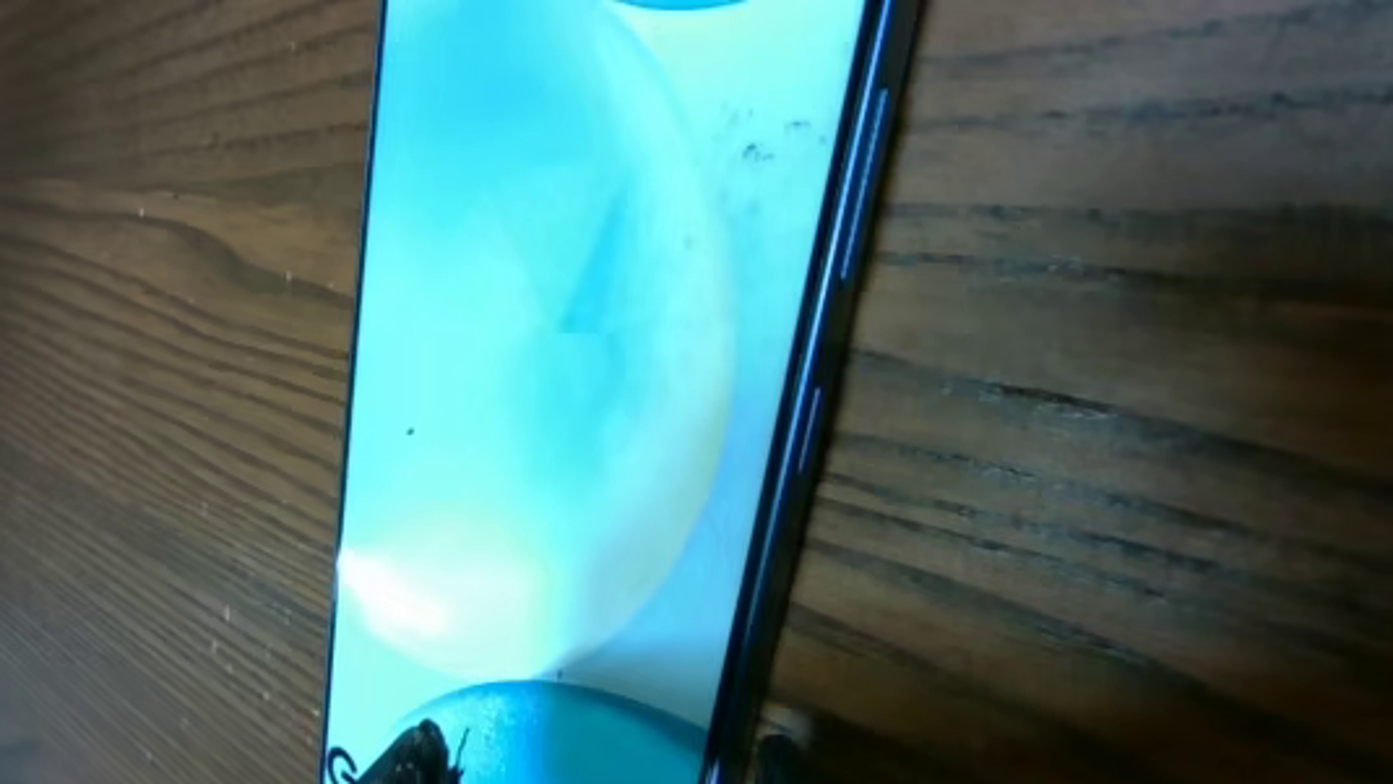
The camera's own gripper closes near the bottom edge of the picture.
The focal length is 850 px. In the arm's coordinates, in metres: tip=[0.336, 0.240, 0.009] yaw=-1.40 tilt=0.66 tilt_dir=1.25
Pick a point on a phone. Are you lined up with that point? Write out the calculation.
Phone: pixel (620, 178)
Spot straight below the gripper: (663, 741)
Offset right in the image ≈ -0.006 m
Offset up in the image ≈ 0.067 m
Image right, in the arm's axes = (cos(yaw), sin(yaw)) = (cos(-1.40), sin(-1.40)) = (0.170, -0.985)
Image up, in the arm's axes = (-sin(yaw), cos(yaw)) = (0.985, 0.170)
Move = offset right · image right + offset up · image up = -0.006 · (0.170, -0.985) + 0.067 · (0.985, 0.170) = (0.065, 0.017) m
Target = tip + move = (0.336, 0.240) + (0.065, 0.017) = (0.401, 0.257) m
Length of the move = √(0.065² + 0.017²) = 0.067 m
Lined up (within 0.02 m)? 0.067 ≥ 0.02, so no
